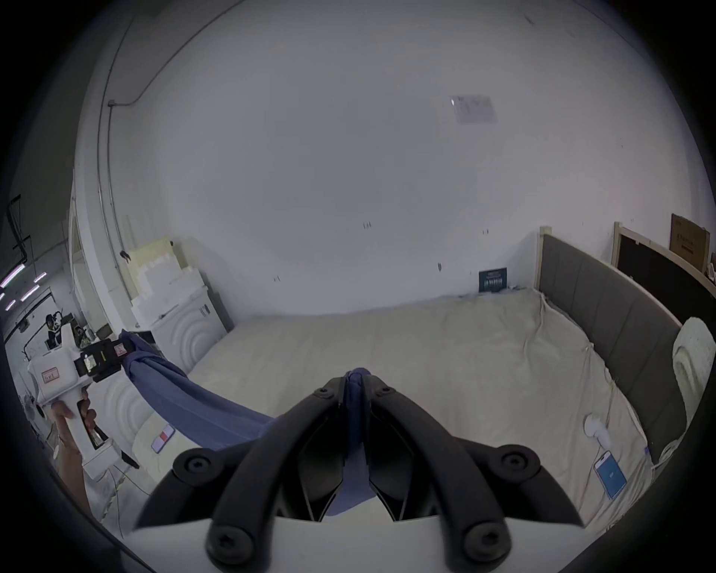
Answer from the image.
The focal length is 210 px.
whether the surface at <309, 233> is farther from the viewer than the surface at <421, 203>
Return JSON.
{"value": true}
Going by depth from the camera, is the surface at <477, 268> the nearer one relative to the surface at <256, 269>? Return JSON.
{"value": true}
Is the surface at <473, 307> less than 50 cm away from where the picture was taken? Return JSON.
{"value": false}
distance from camera to the surface at <311, 301>? Give it in centimetres. Return JSON.
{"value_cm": 131.5}
I'd like the distance from the camera to the surface at <310, 185>. Give it in centimetres. Return JSON.
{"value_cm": 101.0}
Find the distance between the surface at <477, 268> and the surface at <421, 203>. Give it in centimetres. Return JSON.
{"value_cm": 46.9}
What's the distance between the surface at <256, 269> and the surface at <310, 185>? Give it in centimetres. Return JSON.
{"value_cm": 65.8}
